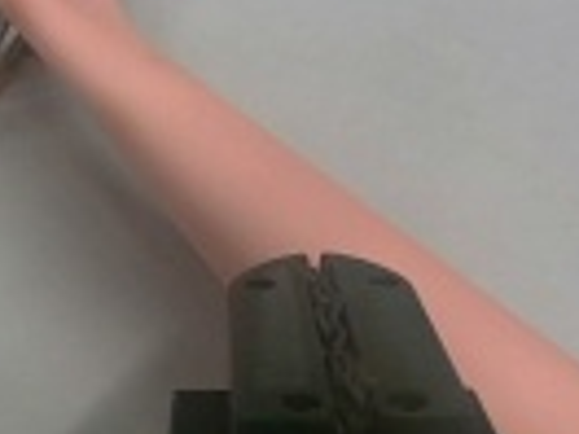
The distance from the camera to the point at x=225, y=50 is 165 mm.
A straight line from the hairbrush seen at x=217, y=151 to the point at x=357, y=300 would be 24 mm long.
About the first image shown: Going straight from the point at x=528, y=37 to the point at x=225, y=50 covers 56 mm.
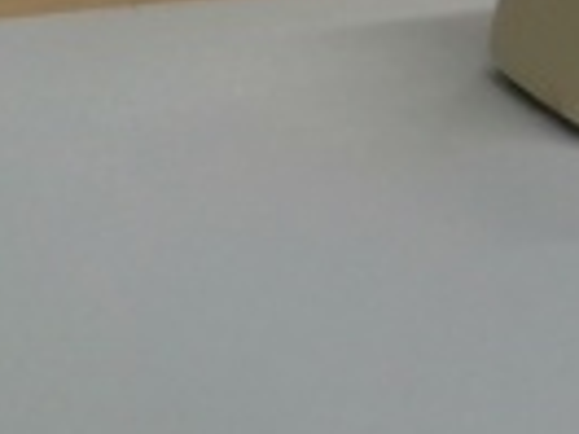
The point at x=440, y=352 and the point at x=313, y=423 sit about 45 mm from each other.
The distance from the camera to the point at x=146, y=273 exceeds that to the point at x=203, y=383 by 38 mm.
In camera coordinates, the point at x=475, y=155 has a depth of 348 mm.
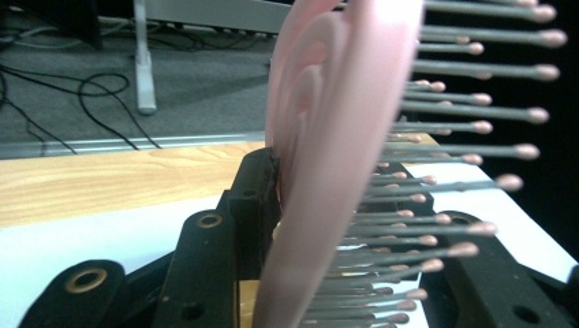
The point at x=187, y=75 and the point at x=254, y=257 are 1625 mm apart.
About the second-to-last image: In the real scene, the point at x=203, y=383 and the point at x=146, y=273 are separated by 50 mm, point to point.
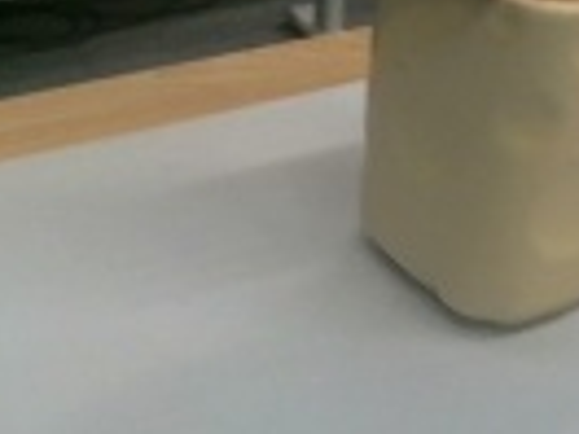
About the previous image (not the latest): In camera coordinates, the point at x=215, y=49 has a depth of 1802 mm.
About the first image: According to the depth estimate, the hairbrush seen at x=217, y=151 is 105 mm from the camera.
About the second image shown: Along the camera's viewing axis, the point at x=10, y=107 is 360 mm out.
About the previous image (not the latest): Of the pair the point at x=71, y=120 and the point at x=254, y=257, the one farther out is the point at x=71, y=120.
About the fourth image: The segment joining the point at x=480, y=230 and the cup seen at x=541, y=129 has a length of 38 mm.
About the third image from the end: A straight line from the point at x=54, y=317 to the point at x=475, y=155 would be 166 mm long.
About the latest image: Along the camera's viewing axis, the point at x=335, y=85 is 510 mm out.
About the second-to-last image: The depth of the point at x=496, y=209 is 422 mm.
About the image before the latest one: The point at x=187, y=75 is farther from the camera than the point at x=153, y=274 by 1475 mm.
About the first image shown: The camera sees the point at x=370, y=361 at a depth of 83 mm.
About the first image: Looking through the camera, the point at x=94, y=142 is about 149 mm away.
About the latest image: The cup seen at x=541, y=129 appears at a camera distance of 269 mm.
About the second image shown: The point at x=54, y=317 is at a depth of 258 mm.
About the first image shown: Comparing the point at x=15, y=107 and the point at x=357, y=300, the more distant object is the point at x=15, y=107.
